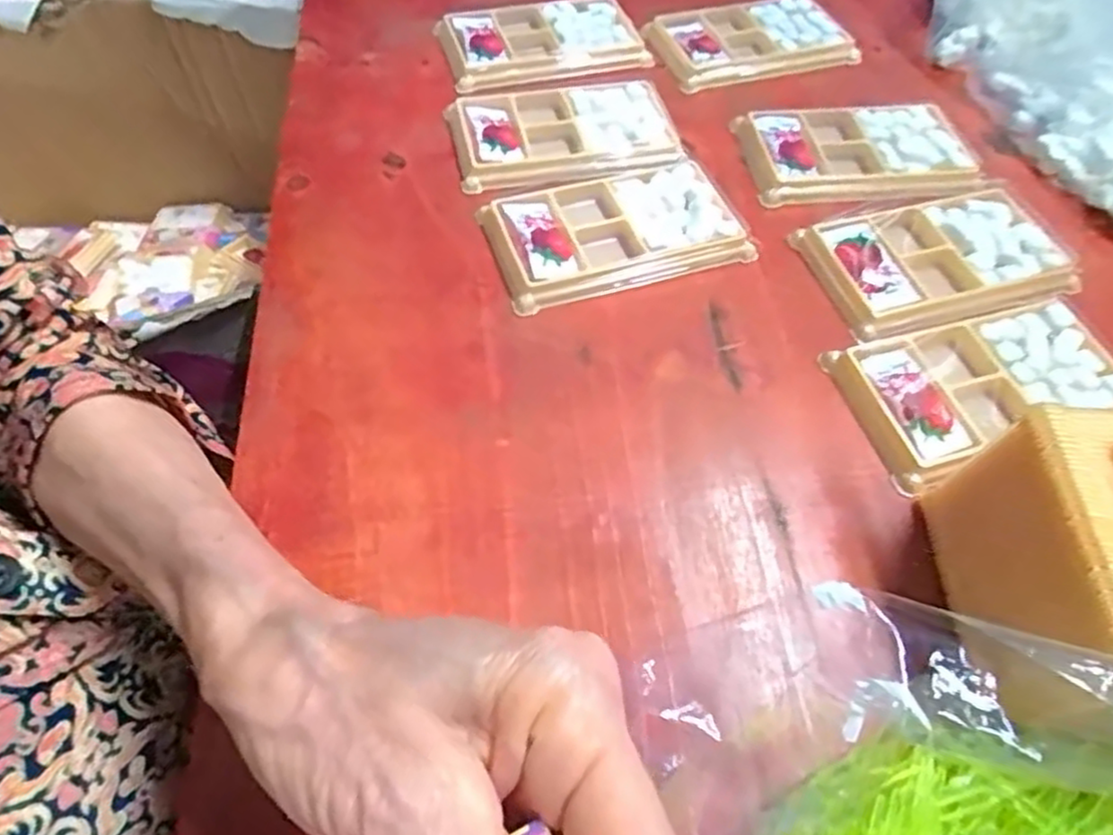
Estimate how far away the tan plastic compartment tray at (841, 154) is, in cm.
42.3
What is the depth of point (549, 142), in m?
0.420
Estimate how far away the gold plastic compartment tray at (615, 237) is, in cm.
38.2
